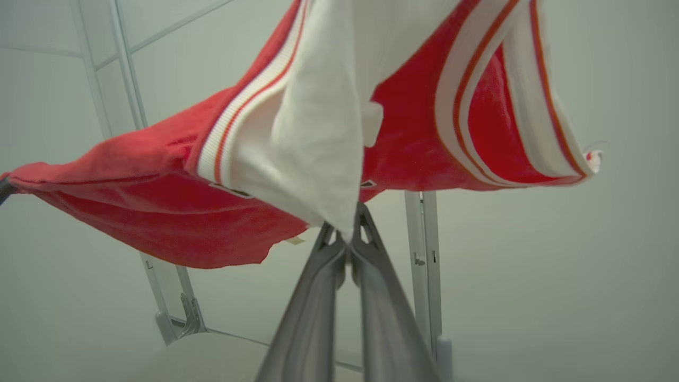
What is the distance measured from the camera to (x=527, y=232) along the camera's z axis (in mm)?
480

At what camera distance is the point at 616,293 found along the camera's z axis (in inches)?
16.98

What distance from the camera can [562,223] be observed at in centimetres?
45.5

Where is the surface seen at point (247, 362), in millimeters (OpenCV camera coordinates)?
(-186, 352, 520)

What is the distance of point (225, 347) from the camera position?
56.8 cm

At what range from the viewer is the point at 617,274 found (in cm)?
42.6

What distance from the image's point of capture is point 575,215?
44.4 cm

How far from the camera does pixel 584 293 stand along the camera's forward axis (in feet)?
1.487

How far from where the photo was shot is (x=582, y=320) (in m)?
0.463

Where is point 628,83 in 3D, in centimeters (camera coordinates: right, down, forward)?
(41.9, -15.3, 35.4)

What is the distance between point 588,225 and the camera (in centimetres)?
43.5

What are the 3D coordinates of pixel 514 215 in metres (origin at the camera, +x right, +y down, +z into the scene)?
(0.329, 0.050, 0.486)
